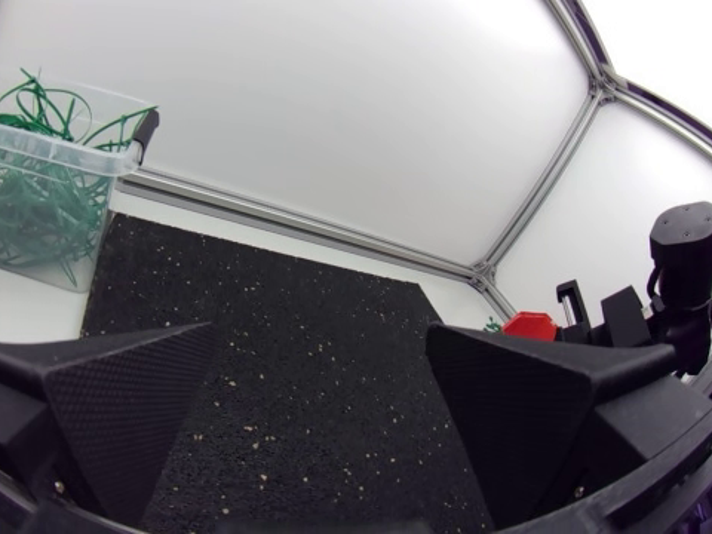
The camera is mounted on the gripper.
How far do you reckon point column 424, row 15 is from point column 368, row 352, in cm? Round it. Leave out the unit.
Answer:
58
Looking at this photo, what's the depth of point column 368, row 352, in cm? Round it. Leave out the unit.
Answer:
46
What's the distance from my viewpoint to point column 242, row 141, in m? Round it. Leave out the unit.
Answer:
0.52
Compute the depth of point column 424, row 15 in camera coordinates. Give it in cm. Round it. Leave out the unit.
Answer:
48
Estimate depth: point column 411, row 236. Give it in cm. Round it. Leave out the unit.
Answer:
83
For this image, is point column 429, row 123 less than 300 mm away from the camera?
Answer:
Nope
